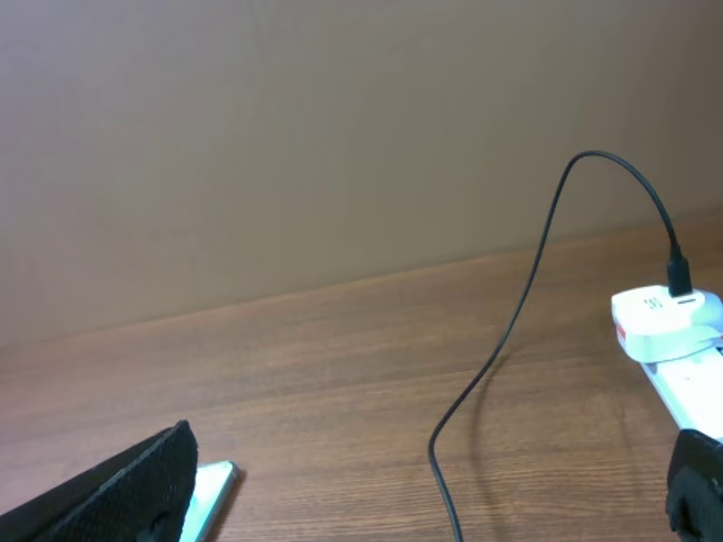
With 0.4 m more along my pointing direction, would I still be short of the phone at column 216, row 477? No
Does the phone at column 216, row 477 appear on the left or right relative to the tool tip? Left
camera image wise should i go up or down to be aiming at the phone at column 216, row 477 Down
